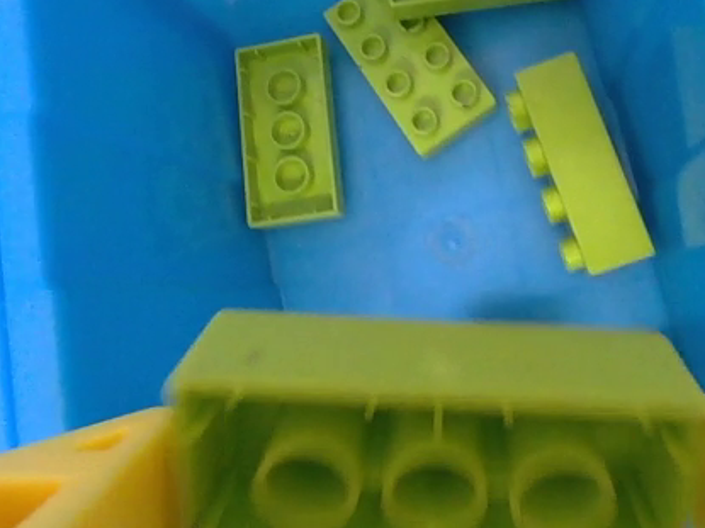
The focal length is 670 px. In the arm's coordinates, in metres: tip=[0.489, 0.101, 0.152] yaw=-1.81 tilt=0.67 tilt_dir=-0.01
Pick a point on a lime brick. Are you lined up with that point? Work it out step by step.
Lime brick: pixel (428, 420)
Where the gripper would land, going straight down: (438, 433)
Gap right in the image ≈ 0.002 m
Gap up in the image ≈ 0.005 m
Image right, in the arm's axes = (cos(yaw), sin(yaw)) = (cos(-1.81), sin(-1.81)) = (-0.237, -0.972)
Image up, in the arm's axes = (-sin(yaw), cos(yaw)) = (0.972, -0.237)
Move = gap right * image right + gap up * image up = 0.002 * (-0.237, -0.972) + 0.005 * (0.972, -0.237) = (0.004, -0.003) m
Target = tip + move = (0.489, 0.101) + (0.004, -0.003) = (0.493, 0.098) m
Distance to move = sqrt(0.004^2 + (-0.003)^2) = 0.005 m
Lined up (within 0.02 m)? 0.005 < 0.02, so yes
